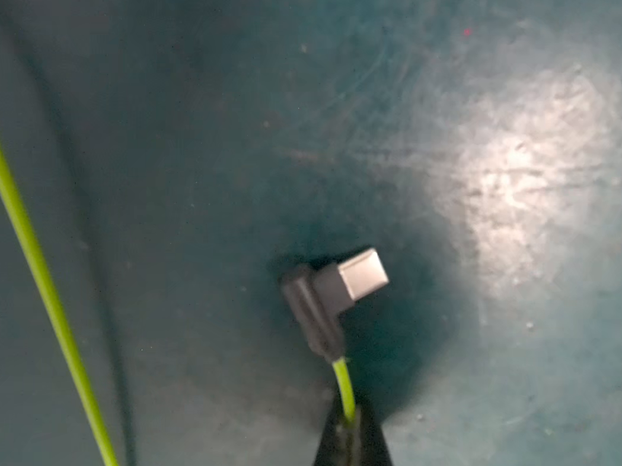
how far away is the grey angled plug at <329, 294> from the camera in this shot
Reply in plain English. Answer: The depth is 85mm.
what depth is the spot at pixel <500, 379> at
Reply in plain English. Answer: I'd say 91mm.
I'd like the distance from the camera to the spot at pixel <315, 231>. Reply in plain English. Answer: Estimated at 82mm.
Between the spot at pixel <296, 416> and the grey angled plug at <329, 294>, how far is it? Reply in plain English. Answer: Straight line: 34mm.
